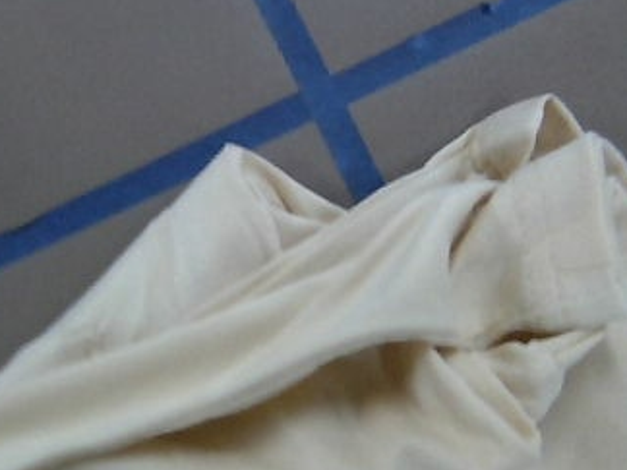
Verify: the spot at pixel (188, 414) has smaller depth from the camera than the spot at pixel (95, 6). Answer yes or no. -> yes
Verify: the spot at pixel (318, 349) has smaller depth from the camera than the spot at pixel (165, 209). Answer yes or no. -> yes
Range to the spot at pixel (546, 310)? -> 229 millimetres
